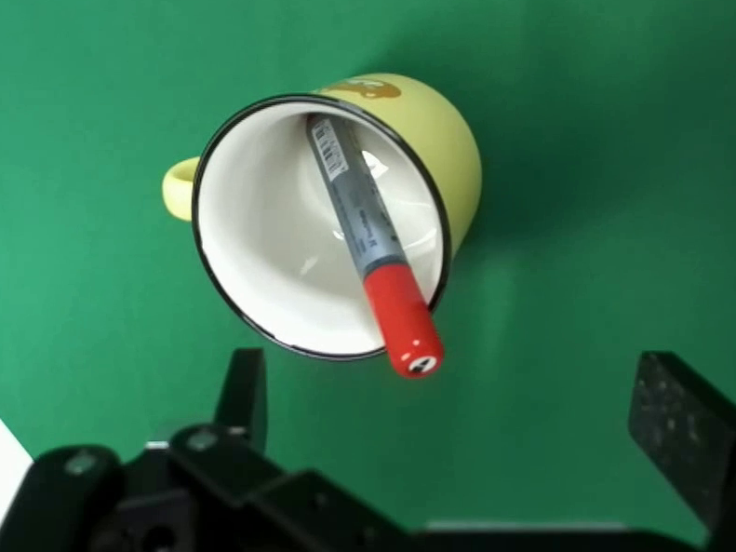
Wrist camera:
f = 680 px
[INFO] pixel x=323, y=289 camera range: 10.8 inches.
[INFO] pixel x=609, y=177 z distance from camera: 11.0 inches.
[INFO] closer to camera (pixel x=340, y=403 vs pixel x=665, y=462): Pixel x=665, y=462.
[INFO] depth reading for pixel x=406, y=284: 8.9 inches.
